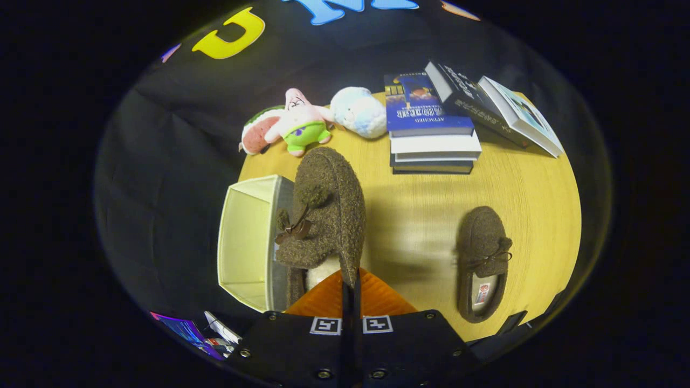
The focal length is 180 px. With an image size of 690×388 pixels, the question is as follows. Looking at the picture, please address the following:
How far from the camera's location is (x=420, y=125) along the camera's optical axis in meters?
0.261

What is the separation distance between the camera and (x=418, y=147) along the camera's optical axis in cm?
28.2

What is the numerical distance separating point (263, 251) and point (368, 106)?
0.489 m

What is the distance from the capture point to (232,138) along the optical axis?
81.9 cm

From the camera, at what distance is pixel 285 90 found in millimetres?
537

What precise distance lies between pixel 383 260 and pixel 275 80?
771mm

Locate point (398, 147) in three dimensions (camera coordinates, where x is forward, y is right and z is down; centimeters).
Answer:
(29.7, 8.7, -11.1)

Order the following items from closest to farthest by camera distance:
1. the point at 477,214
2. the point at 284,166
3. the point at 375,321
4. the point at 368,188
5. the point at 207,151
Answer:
the point at 375,321 < the point at 477,214 < the point at 368,188 < the point at 284,166 < the point at 207,151

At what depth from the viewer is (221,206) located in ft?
2.835

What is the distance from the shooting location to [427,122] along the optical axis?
25.7cm

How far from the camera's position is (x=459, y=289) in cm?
24.4

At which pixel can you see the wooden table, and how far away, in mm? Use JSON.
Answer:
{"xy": [420, 215], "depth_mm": 321}

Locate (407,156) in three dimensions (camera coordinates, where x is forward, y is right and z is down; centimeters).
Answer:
(30.6, 10.7, -9.5)

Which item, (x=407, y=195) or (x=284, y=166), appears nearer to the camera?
(x=407, y=195)

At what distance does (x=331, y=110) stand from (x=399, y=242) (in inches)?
15.87

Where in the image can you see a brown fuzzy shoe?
(326, 210)

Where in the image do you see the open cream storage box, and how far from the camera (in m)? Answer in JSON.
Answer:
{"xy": [245, 237], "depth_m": 0.375}

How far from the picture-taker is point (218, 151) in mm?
830

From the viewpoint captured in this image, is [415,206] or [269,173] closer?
[415,206]

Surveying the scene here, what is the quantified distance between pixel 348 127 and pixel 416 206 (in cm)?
26.7
